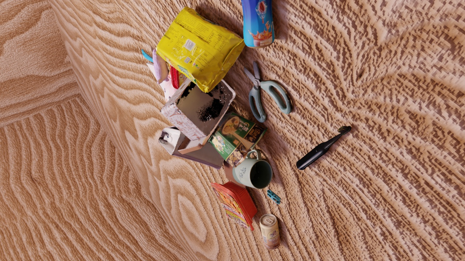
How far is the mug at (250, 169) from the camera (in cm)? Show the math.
Endpoints: (260, 152), (234, 179)
Physical span: about 11.1 cm
Apparent span = sqrt((260 - 234)^2 + (179 - 152)^2) = 37 px
Focal length: about 330 px
Distance = focal length * physical span / apparent span = 330 * 11.1 / 37 = 99.0 cm
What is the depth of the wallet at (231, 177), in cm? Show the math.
Endpoints: (224, 161), (242, 187)
Physical span: about 10.9 cm
Apparent span = sqrt((242 - 224)^2 + (187 - 161)^2) = 32 px
Distance = focal length * physical span / apparent span = 330 * 10.9 / 32 = 112.4 cm
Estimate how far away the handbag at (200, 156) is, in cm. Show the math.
Endpoints: (160, 135), (222, 163)
Physical span: about 23.2 cm
Apparent span = sqrt((222 - 160)^2 + (163 - 135)^2) = 68 px
Distance = focal length * physical span / apparent span = 330 * 23.2 / 68 = 112.6 cm
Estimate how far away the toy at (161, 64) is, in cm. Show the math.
Endpoints: (154, 49), (160, 83)
Physical span: about 10.6 cm
Apparent span = sqrt((160 - 154)^2 + (83 - 49)^2) = 35 px
Distance = focal length * physical span / apparent span = 330 * 10.6 / 35 = 99.9 cm
